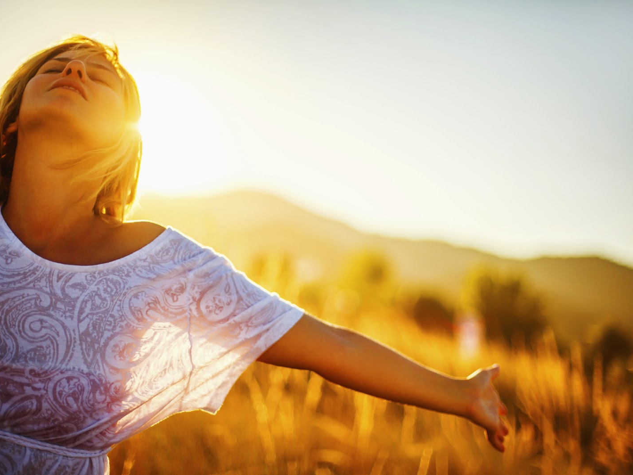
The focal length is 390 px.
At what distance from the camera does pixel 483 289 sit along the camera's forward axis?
2369 cm

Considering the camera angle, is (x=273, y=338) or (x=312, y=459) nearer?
(x=273, y=338)

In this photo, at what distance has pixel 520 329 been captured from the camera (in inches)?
857

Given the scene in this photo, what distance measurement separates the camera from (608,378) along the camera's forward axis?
3470mm

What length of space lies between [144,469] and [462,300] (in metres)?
25.6

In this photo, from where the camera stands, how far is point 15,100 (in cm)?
149

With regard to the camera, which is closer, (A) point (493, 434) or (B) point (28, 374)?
(B) point (28, 374)

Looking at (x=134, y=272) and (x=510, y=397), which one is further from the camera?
(x=510, y=397)

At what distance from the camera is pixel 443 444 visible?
8.89ft

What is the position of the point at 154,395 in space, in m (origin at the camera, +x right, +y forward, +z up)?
(-0.49, 1.15, -0.48)

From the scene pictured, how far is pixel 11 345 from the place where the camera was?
1008 mm

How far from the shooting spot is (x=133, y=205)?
1.69 meters

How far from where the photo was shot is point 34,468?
102cm

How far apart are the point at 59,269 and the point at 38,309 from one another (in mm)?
124

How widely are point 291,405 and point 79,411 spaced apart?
1.95m

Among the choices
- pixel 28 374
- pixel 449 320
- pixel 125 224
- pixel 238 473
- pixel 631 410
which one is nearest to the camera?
pixel 28 374

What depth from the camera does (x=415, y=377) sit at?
1234mm

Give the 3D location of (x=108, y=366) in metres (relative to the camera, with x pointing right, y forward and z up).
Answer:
(-0.57, 1.05, -0.36)

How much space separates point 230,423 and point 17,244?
1824 mm

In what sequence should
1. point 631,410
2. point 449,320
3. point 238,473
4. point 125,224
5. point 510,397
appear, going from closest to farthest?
1. point 125,224
2. point 238,473
3. point 631,410
4. point 510,397
5. point 449,320

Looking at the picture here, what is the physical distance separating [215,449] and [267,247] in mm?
2553

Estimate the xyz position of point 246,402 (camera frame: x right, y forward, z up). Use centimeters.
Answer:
(-51, 277, -119)

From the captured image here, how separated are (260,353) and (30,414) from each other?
0.62 metres
